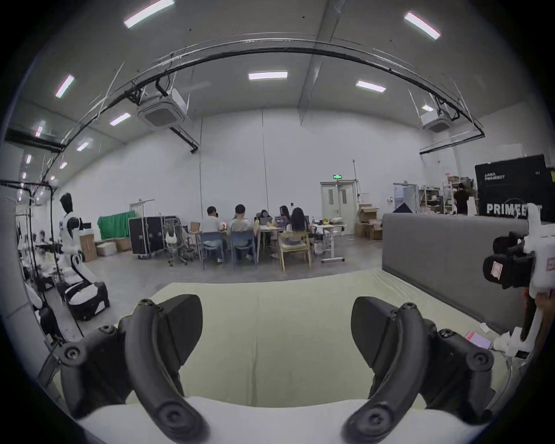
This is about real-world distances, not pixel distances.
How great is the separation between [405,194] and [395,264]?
7825 mm

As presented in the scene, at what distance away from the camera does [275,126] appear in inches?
234.55

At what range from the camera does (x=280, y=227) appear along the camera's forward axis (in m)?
3.630

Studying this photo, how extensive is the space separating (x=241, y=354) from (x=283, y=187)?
589.9 cm

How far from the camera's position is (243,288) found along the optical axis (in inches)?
48.73

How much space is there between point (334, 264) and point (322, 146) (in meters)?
5.029

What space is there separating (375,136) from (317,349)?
8527 mm

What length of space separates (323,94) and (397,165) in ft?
15.692

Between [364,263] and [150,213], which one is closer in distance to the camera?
[364,263]

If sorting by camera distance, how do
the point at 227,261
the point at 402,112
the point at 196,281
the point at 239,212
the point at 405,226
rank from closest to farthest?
the point at 405,226, the point at 196,281, the point at 239,212, the point at 227,261, the point at 402,112

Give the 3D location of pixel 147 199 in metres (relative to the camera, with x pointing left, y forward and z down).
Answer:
(5.862, 5.860, -1.035)

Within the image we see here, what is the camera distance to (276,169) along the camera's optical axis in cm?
606.5

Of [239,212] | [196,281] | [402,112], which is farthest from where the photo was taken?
[402,112]

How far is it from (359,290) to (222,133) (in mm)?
7003

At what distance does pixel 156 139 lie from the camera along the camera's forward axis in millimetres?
5701

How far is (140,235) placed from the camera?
3.861 meters

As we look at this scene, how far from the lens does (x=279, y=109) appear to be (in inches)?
232.86

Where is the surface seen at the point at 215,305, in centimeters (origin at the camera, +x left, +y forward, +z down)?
(41.7, 96.8, 55.5)

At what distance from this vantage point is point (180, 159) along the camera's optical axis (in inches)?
230.43

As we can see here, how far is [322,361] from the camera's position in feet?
1.559

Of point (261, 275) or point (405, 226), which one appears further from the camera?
point (261, 275)

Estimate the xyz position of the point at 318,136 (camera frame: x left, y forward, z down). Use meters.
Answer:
(-1.662, 6.057, -3.584)

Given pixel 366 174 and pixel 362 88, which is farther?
pixel 366 174
